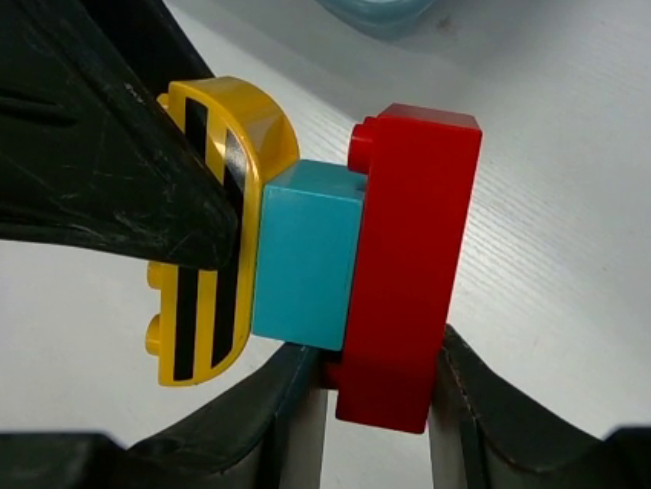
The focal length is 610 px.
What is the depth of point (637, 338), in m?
0.31
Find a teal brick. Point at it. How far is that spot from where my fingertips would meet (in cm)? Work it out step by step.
Where the fingertips would meet: at (376, 335), depth ~ 14.9 cm
Teal brick: at (314, 200), depth ~ 11.4 cm
Ahead = object depth - fingertip depth = 11.4 - 14.9 = -3.5 cm
Right of the fingertips ~ -1.2 cm
Down from the fingertips ~ -3.0 cm
Total distance = sqrt(ahead**2 + right**2 + down**2) = sqrt((-3.5)**2 + (-1.2)**2 + (-3.0)**2) = 4.8 cm
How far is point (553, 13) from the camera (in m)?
0.38
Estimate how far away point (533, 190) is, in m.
0.35
